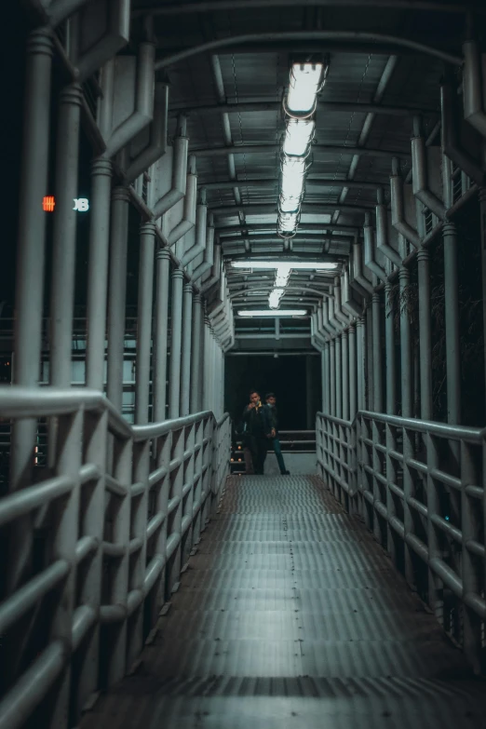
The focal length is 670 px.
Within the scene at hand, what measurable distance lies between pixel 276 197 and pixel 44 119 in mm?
6527

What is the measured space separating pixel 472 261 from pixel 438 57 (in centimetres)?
211

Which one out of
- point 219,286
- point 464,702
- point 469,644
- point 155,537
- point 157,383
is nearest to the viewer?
point 464,702

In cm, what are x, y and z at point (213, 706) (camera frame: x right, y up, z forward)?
(-12, -139, 273)

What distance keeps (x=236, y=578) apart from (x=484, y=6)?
462 cm

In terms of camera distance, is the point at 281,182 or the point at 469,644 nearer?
the point at 469,644

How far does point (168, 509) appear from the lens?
464 cm

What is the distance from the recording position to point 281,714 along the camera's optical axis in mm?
2680

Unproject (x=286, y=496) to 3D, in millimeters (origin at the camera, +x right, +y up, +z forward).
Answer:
(685, -2090, 10625)

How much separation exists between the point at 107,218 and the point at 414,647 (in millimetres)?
3284

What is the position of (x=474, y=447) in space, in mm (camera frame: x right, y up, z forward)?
(1255, -449, 3645)

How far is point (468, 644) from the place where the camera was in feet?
11.3

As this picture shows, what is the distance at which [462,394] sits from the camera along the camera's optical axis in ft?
21.0

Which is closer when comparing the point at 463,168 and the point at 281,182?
the point at 463,168

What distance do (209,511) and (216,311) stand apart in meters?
5.07

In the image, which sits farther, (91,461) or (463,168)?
(463,168)

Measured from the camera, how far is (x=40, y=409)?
6.50 feet

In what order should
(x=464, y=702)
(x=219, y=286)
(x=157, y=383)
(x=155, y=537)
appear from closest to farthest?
(x=464, y=702)
(x=155, y=537)
(x=157, y=383)
(x=219, y=286)

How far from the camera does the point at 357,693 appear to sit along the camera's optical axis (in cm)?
291

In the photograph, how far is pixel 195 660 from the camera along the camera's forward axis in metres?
3.59

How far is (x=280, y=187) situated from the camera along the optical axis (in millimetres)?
8023

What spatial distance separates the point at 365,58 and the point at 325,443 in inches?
314

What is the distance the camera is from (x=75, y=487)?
2.46 m
